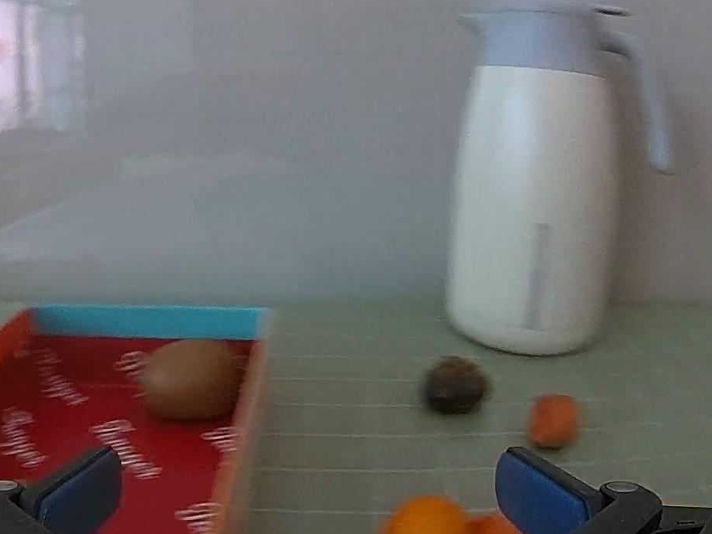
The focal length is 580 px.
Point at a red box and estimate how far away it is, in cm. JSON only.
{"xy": [55, 427], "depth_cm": 32.5}
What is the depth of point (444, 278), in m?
0.53
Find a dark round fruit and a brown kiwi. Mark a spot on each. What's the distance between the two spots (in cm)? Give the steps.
Dark round fruit: pixel (454, 384), depth ≈ 34.2 cm
Brown kiwi: pixel (188, 379), depth ≈ 32.3 cm
Offset across the image ≈ 15.7 cm
Depth offset = 34.2 − 32.3 = 1.9 cm
Total distance = √(offset across the image² + depth offset²) = √(15.7² + 1.9²) = 15.8 cm
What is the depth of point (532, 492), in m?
0.11
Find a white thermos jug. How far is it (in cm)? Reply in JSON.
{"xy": [535, 196], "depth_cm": 37.7}
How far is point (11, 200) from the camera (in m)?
0.54
